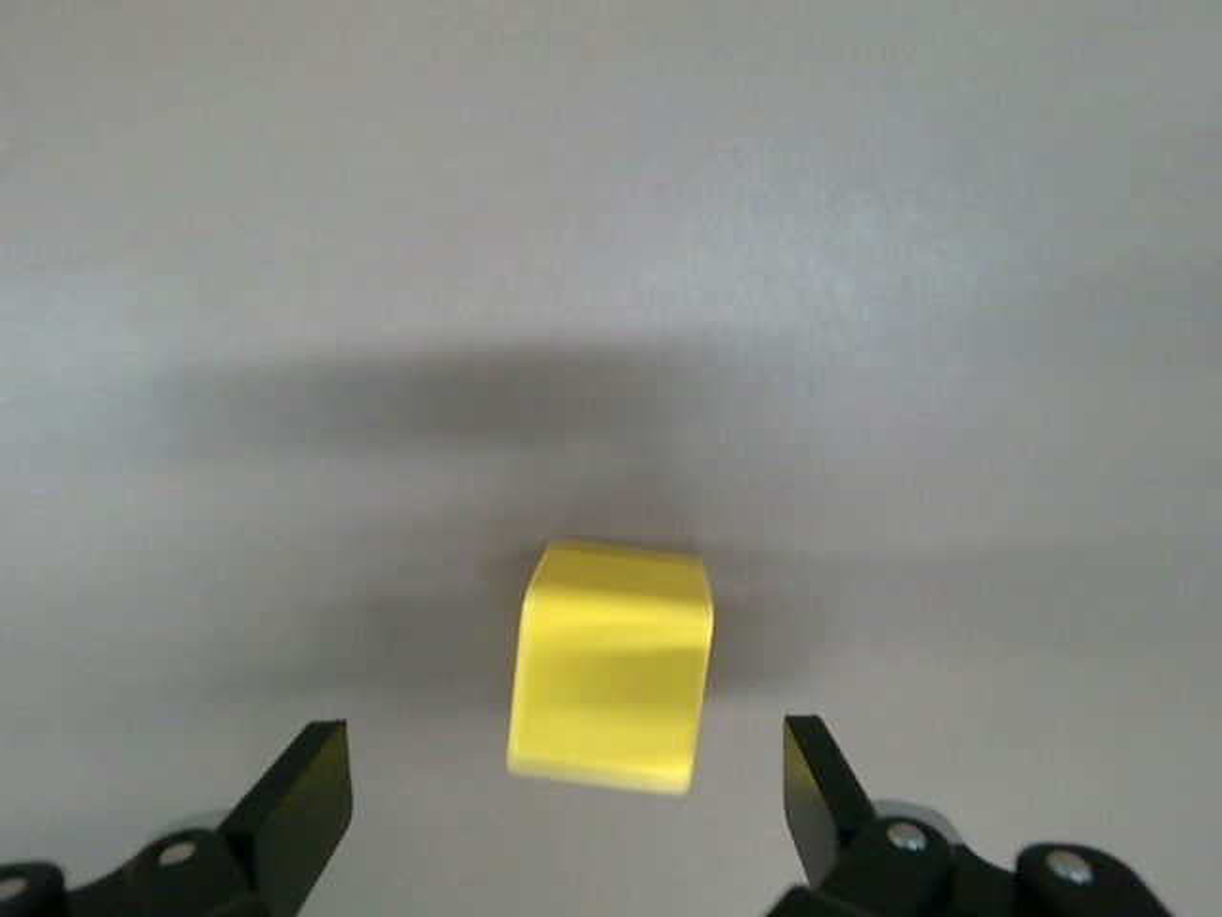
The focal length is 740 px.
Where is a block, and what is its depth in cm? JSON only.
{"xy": [611, 665], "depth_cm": 19.1}
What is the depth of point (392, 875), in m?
0.260
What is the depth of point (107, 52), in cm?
21.7
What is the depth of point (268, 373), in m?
0.232
